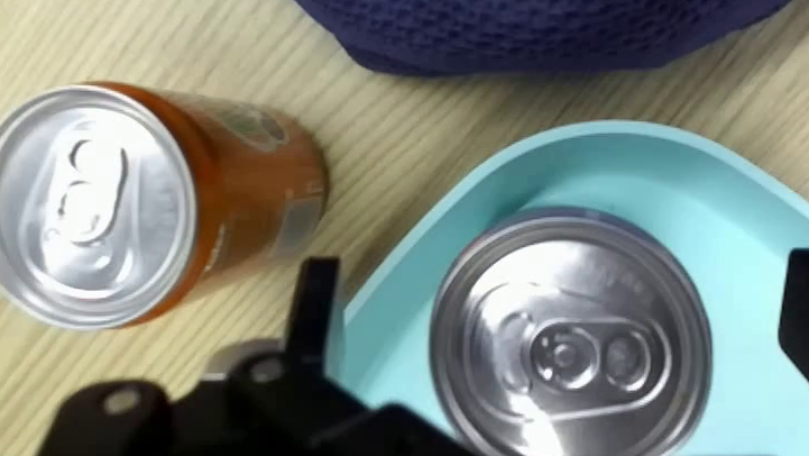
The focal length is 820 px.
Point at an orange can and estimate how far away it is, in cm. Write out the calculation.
Location: (145, 189)
Endpoints: (96, 82), (191, 294)
Span in pixels = sqrt((191 - 96)**2 + (294 - 82)**2) = 232 px
Physical span ~ 5.1 cm
Depth = focal length * physical span / span in pixels = 820 * 5.1 / 232 = 18.0 cm
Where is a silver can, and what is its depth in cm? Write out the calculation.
Location: (84, 194)
Endpoints: (0, 124), (168, 292)
Span in pixels = sqrt((168 - 0)**2 + (292 - 124)**2) = 238 px
Physical span ~ 5.3 cm
Depth = focal length * physical span / span in pixels = 820 * 5.3 / 238 = 18.3 cm
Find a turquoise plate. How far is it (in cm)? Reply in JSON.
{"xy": [633, 170], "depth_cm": 26.6}
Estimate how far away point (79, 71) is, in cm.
30.1
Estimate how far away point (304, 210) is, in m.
0.254
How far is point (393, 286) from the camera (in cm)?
26.0
